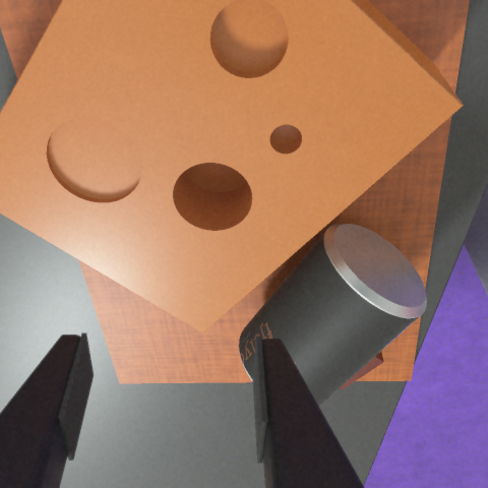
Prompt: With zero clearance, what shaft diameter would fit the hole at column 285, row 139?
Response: 15 mm

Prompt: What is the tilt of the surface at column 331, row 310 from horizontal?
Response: 34 deg

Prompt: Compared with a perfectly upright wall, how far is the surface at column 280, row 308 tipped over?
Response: 15 deg

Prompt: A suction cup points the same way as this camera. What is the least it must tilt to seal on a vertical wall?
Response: 53 deg

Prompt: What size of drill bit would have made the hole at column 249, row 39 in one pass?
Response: 33 mm

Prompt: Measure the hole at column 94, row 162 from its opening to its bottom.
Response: 3 mm

